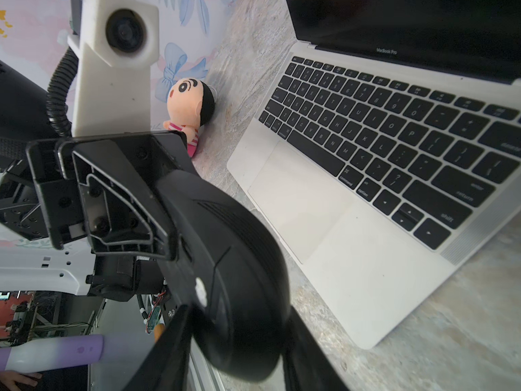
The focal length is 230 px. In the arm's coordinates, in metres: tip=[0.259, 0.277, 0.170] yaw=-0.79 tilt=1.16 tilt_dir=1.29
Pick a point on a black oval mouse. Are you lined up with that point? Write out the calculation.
Black oval mouse: at (237, 266)
Spot straight below the gripper: (240, 317)
Gap right in the image ≈ 0.023 m
Gap up in the image ≈ 0.014 m
Image right, in the arm's axes = (cos(yaw), sin(yaw)) = (cos(-0.79), sin(-0.79)) = (0.704, -0.710)
Image up, in the arm's axes = (-sin(yaw), cos(yaw)) = (0.710, 0.704)
Move = gap right × image right + gap up × image up = 0.023 × (0.704, -0.710) + 0.014 × (0.710, 0.704) = (0.026, -0.006) m
Goal = tip + move = (0.259, 0.277) + (0.026, -0.006) = (0.285, 0.271) m
Distance to move = √(0.026² + (-0.006)²) = 0.027 m
Lined up (within 0.02 m)? 0.027 ≥ 0.02, so no
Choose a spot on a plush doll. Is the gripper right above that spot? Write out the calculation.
Plush doll: at (189, 105)
Spot straight below the gripper: (240, 317)
Gap right in the image ≈ -0.255 m
Gap up in the image ≈ 0.357 m
Image right, in the arm's axes = (cos(yaw), sin(yaw)) = (cos(-0.79), sin(-0.79)) = (0.704, -0.710)
Image up, in the arm's axes = (-sin(yaw), cos(yaw)) = (0.710, 0.704)
Move = gap right × image right + gap up × image up = -0.255 × (0.704, -0.710) + 0.357 × (0.710, 0.704) = (0.074, 0.432) m
Goal = tip + move = (0.259, 0.277) + (0.074, 0.432) = (0.333, 0.709) m
Distance to move = √(0.074² + 0.432²) = 0.438 m
Lined up (within 0.02 m)? 0.438 ≥ 0.02, so no
